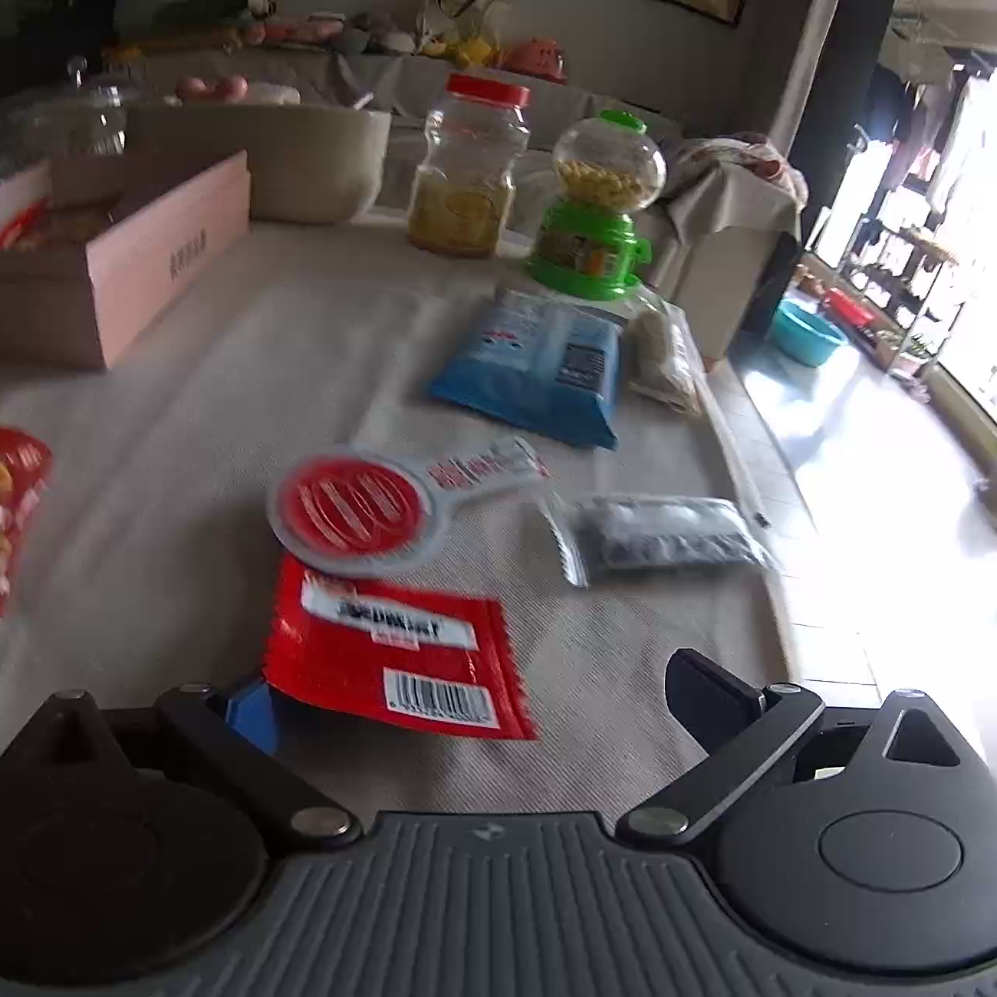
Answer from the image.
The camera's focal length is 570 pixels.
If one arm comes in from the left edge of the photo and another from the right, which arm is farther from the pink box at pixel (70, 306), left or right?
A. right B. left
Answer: A
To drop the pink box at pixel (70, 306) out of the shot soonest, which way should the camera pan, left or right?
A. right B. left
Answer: A
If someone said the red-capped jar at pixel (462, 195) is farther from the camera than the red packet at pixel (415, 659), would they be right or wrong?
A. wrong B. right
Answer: B
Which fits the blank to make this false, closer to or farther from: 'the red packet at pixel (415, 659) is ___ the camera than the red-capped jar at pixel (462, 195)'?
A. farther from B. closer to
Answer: A
